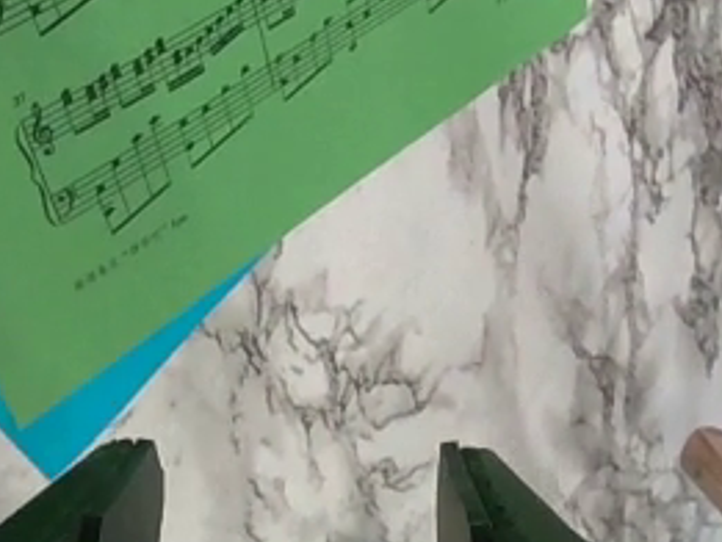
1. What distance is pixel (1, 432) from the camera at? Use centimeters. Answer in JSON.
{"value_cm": 21.8}
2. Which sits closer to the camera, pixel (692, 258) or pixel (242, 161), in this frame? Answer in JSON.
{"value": "pixel (242, 161)"}
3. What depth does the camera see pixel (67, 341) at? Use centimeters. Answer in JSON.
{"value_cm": 22.4}
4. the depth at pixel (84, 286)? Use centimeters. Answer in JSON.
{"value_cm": 22.3}
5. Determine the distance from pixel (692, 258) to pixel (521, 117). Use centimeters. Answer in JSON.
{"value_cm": 15.5}
